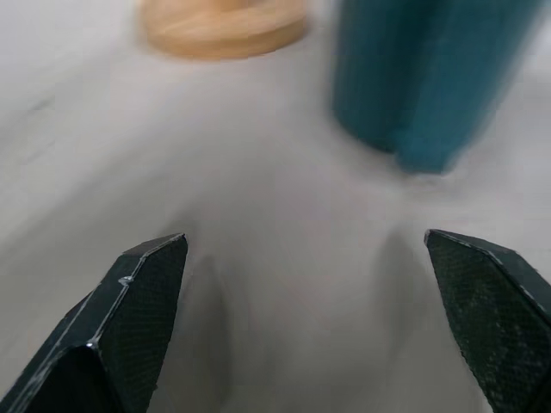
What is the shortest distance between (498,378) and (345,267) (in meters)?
0.05

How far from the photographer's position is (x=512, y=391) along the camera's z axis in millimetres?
64

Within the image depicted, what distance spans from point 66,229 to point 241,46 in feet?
0.45

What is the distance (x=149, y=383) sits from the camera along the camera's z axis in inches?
2.77

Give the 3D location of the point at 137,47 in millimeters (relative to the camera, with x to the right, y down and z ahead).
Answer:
(-79, -94, 200)

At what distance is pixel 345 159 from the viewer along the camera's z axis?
13.2cm

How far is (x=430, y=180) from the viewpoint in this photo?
121 mm

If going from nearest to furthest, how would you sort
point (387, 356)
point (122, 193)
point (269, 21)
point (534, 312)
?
1. point (534, 312)
2. point (387, 356)
3. point (122, 193)
4. point (269, 21)

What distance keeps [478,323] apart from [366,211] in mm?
51

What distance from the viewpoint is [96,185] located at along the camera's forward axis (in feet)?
0.42

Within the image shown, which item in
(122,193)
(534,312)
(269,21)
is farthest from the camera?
(269,21)

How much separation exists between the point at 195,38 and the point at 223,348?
17.4 cm

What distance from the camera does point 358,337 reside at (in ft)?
0.30

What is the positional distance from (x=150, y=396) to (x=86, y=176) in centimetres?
9.2

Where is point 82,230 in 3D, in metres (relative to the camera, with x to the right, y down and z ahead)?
(-0.065, 0.008, 0.116)

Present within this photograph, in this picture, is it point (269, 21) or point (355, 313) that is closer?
point (355, 313)

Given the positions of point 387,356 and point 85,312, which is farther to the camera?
point 387,356

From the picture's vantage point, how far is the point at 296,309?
0.10 meters

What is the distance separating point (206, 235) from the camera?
0.11 m

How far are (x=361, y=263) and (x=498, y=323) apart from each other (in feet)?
0.14

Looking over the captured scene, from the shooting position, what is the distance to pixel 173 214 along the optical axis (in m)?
0.12

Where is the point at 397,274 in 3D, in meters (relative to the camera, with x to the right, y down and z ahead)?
(0.038, 0.021, 0.101)
